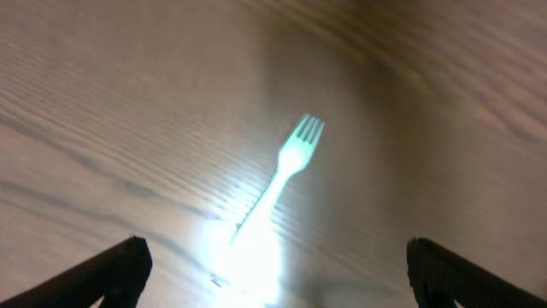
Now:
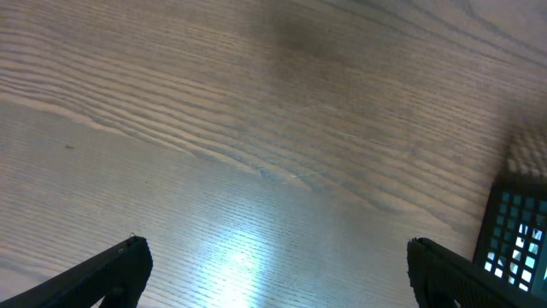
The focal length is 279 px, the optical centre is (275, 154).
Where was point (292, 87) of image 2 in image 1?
out of view
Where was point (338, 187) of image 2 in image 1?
[463, 97]
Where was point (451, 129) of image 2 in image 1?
out of view
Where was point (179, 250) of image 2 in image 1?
[251, 147]
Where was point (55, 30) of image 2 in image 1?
out of view
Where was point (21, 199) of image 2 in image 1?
[60, 56]
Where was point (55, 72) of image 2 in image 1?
out of view
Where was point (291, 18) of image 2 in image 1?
out of view
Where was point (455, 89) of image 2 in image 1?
out of view
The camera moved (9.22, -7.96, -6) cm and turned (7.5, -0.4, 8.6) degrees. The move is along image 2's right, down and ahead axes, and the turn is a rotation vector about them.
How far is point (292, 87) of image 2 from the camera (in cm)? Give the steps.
Match in image 1: out of view, so can't triangulate
Depth ≈ 30.7 cm
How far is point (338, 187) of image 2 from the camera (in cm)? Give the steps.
Match in image 1: (463, 97)
Lens distortion: small
Without the rotation = (463, 97) rotated by (-7.5, 0.4, -8.6) degrees = (454, 107)
Parallax in x = 454 − 338 = 116 px
Pixels from centre = 454 − 275 = 179 px
Depth = (focal length × move right − pixels from centre × move ahead) / parallax = (279 × 9.22 − 179 × (-6)) / 116 = (2572.38 − (-1074)) / 116 = 3646.38 / 116 = 31.4 cm
